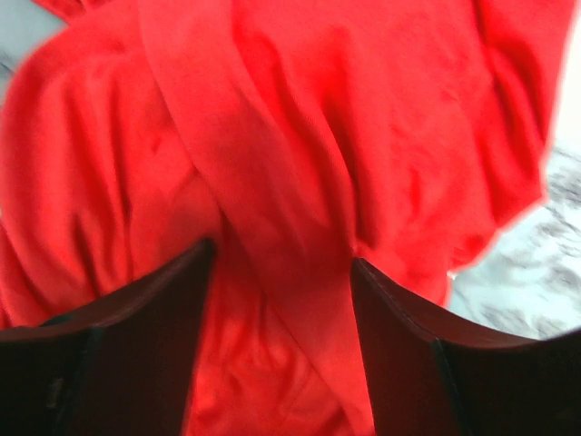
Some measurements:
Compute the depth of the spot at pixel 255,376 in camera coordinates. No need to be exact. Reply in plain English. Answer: 17 centimeters.
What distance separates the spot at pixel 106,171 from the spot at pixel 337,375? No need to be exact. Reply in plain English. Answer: It comes to 13 centimeters.
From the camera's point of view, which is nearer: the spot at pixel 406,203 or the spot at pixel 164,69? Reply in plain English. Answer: the spot at pixel 164,69
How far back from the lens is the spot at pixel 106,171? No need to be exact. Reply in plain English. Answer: I'd estimate 13 centimeters.
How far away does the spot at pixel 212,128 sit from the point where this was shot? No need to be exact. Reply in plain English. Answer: Its depth is about 12 centimeters.
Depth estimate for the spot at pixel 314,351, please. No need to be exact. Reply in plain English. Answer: I'd estimate 16 centimeters.
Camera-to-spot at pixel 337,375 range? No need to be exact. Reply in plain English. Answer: Maybe 16 centimeters.
